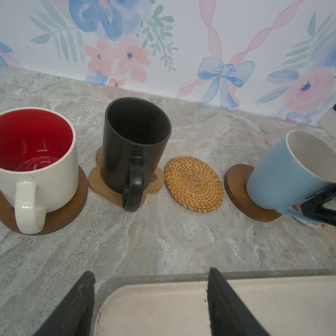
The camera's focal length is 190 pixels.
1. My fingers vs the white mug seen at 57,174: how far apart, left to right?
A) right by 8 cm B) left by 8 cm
B) left by 8 cm
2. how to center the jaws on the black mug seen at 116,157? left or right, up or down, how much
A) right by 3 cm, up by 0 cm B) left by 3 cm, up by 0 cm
B) left by 3 cm, up by 0 cm
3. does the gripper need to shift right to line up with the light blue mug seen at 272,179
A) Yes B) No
A) Yes
